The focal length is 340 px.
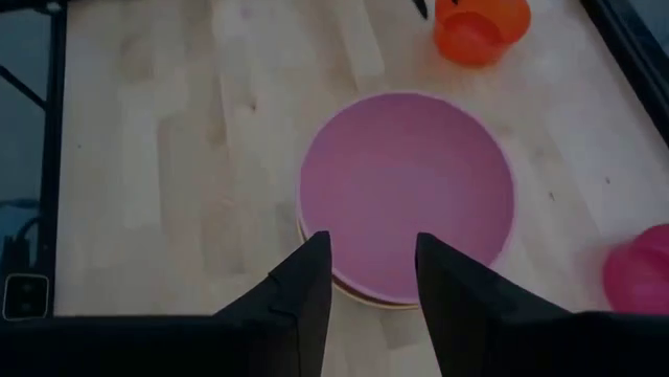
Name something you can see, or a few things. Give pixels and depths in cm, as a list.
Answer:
- pink bowl [408,204]: 27.0 cm

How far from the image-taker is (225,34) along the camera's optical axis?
469mm

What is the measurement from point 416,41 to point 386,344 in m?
0.380

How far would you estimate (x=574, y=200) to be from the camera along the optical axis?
385 mm

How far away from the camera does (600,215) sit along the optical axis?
0.379 m

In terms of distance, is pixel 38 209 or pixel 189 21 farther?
pixel 189 21

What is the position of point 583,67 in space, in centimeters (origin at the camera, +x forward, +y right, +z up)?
(44.4, 32.5, 16.3)

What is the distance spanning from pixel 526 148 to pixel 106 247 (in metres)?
0.497

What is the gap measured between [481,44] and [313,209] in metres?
0.319

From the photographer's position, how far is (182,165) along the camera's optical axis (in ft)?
1.324

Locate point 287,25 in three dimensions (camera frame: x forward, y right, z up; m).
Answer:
(0.472, -0.068, 0.230)

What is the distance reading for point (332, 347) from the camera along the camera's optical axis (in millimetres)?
337

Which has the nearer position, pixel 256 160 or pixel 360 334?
pixel 360 334

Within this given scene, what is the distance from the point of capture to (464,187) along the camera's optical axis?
25.9cm

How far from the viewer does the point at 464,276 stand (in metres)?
0.073

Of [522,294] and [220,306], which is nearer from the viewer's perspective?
[522,294]

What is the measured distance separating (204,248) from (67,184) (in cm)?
18.9

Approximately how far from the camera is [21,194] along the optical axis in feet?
1.290
